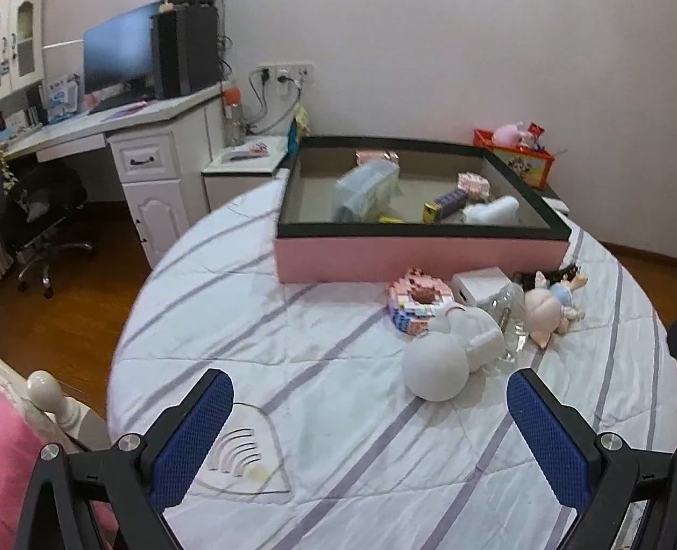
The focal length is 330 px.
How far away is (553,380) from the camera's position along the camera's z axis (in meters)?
0.205

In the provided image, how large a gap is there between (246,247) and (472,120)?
1345mm

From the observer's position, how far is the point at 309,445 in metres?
0.177

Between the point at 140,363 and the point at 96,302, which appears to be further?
the point at 96,302

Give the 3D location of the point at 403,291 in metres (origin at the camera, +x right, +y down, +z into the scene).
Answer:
(0.050, 0.013, 0.255)

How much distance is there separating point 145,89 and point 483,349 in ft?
5.430

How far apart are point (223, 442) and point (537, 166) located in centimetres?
143.7

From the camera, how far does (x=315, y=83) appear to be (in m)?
1.264

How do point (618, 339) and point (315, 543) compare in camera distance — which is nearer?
point (315, 543)

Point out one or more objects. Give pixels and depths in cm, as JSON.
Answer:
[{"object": "white round-headed toy", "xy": [447, 361], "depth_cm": 18.9}, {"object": "pink box", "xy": [418, 257], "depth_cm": 27.6}, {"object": "white bottle", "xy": [492, 209], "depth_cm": 29.8}, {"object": "round striped table", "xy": [320, 459], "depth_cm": 17.1}, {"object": "small white box", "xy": [479, 285], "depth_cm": 26.3}, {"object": "plastic-wrapped pack", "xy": [364, 190], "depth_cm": 29.8}]

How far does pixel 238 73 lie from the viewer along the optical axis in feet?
4.092

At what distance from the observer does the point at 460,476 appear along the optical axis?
15.9cm

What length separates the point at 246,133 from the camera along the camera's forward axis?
140.9 cm

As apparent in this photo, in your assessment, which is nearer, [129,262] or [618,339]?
[618,339]

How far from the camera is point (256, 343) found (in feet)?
0.774

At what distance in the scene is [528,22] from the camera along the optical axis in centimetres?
92.5

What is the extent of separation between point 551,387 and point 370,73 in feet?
4.529

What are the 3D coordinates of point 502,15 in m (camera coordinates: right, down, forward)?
(0.654, -1.097, 0.936)
